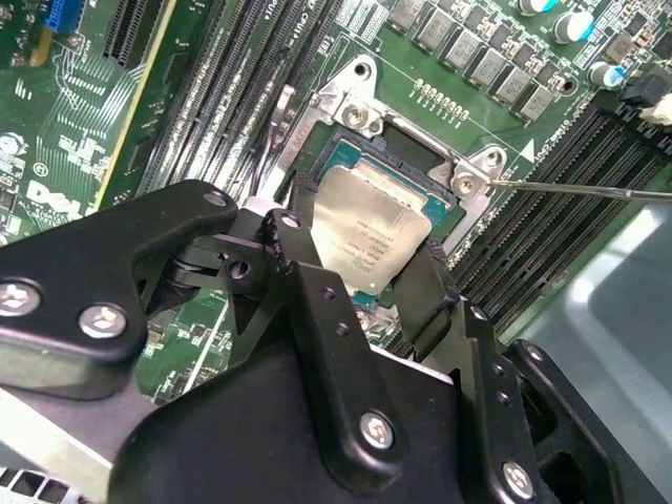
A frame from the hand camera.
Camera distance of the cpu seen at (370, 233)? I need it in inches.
It's roughly 5.9 in from the lens.
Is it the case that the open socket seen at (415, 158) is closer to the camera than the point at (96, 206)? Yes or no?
No
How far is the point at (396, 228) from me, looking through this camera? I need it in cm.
Its depth is about 14.9 cm.
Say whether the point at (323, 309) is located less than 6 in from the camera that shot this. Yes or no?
Yes
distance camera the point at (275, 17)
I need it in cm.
The depth is 12.9 cm.
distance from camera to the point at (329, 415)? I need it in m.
0.065 m from the camera.
